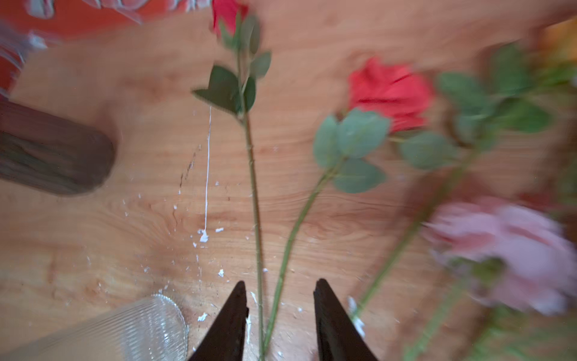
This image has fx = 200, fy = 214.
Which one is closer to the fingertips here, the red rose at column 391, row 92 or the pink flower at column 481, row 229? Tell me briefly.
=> Should be the pink flower.
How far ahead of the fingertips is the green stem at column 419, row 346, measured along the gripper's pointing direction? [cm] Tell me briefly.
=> Around 2.4 centimetres to go.
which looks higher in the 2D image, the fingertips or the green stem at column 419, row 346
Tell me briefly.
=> The fingertips are higher in the 2D image.
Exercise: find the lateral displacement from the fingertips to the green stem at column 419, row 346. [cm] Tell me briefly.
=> 11.2 centimetres right.
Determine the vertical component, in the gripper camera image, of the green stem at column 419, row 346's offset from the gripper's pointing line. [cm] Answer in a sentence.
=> It's 10.1 centimetres down.
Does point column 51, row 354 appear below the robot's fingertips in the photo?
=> Yes.
